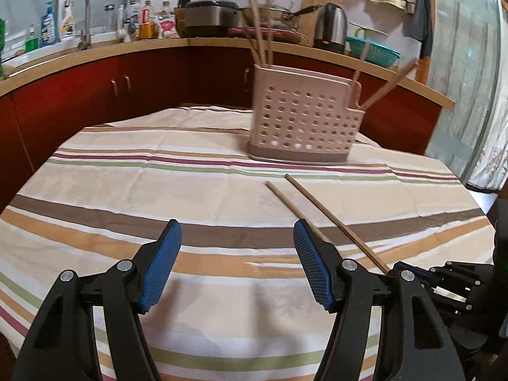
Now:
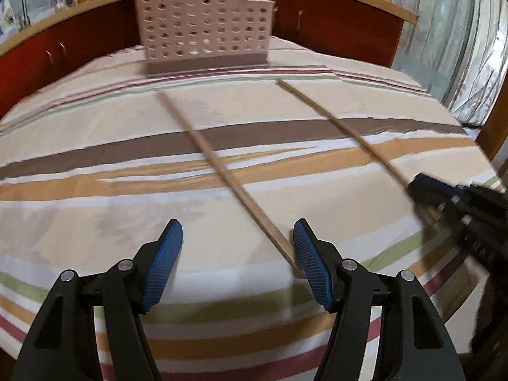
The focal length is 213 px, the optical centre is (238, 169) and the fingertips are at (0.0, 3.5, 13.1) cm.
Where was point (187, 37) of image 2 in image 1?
[296, 133]
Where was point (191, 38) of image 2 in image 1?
[298, 133]
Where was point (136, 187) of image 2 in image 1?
[285, 273]
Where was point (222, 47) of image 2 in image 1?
[319, 146]
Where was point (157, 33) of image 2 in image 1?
[271, 123]
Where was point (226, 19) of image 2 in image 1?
[329, 123]
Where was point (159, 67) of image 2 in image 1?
[264, 151]
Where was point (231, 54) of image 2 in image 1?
[325, 152]
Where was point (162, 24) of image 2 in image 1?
[278, 116]
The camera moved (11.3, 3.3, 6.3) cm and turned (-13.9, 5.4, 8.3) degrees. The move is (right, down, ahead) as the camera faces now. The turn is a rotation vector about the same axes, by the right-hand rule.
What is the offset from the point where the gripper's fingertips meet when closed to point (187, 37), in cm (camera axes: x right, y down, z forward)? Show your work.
Same point in image 1: (296, 133)
Lens distortion: too large to triangulate
Depth by eye ≈ 23.6 cm
Right of the camera ≈ -6.7 cm
Down from the camera ≈ -17.4 cm
Offset = (right, down, depth) − fingertips = (-6.7, -17.4, 23.6) − (0.0, 3.5, 13.1) = (-6.7, -20.9, 10.5) cm
Between the fingers? no
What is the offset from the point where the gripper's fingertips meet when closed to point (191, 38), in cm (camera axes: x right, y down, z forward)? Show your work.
Same point in image 1: (298, 133)
Lens distortion: too large to triangulate
Depth by eye ≈ 23.7 cm
Right of the camera ≈ -6.3 cm
Down from the camera ≈ -17.4 cm
Offset = (right, down, depth) − fingertips = (-6.3, -17.4, 23.7) − (0.0, 3.5, 13.1) = (-6.3, -20.9, 10.6) cm
Between the fingers? no
